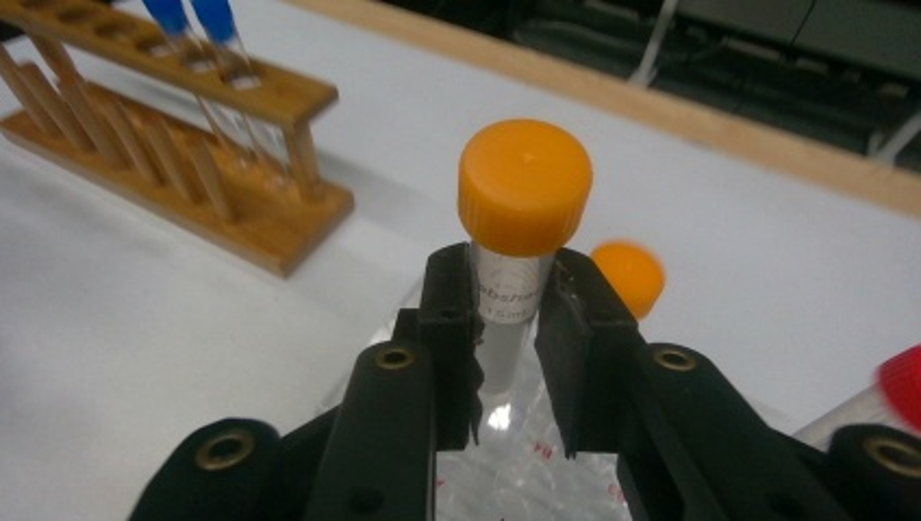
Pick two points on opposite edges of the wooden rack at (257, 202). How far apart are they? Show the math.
Actual size ~ 23.3 cm
Opposite edges: (34, 45), (353, 204)
Apparent size = sqrt((353 - 34)**2 + (204 - 45)**2) = 356 px
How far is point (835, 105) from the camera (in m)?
1.601
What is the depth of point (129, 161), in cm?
29.2
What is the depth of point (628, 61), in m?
1.734
